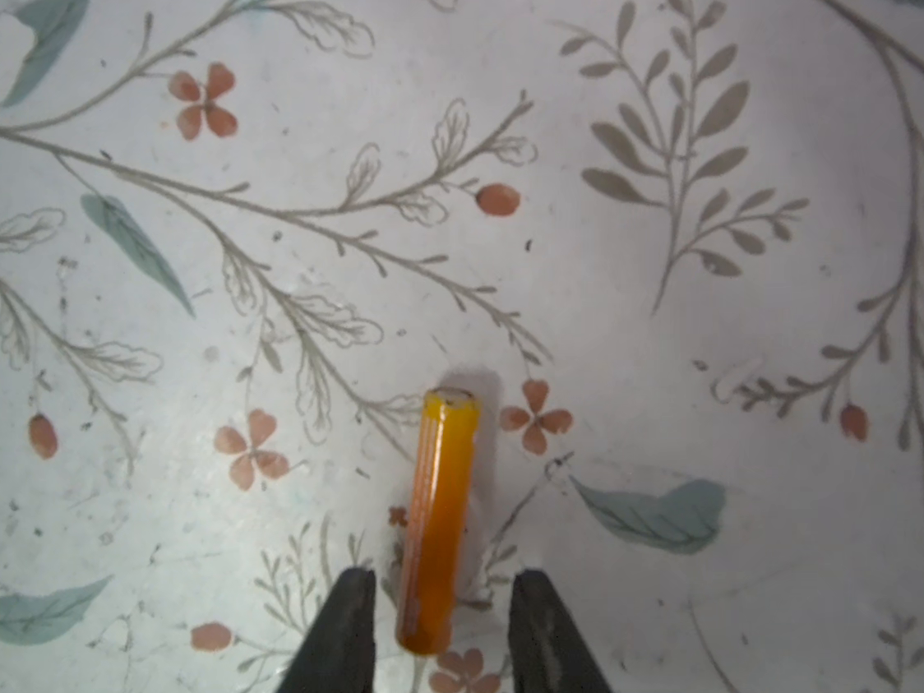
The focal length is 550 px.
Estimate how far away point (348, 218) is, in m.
0.10
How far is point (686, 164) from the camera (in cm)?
10.1
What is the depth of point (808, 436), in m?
0.10
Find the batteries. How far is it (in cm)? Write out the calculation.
Pixel: (438, 517)
Opposite edges: (418, 655), (453, 390)
Apparent size = √((453 - 418)² + (655 - 390)²) = 267 px
Real size ≈ 4.4 cm
Depth = focal length × real size / apparent size = 550 × 4.4 / 267 = 9.1 cm
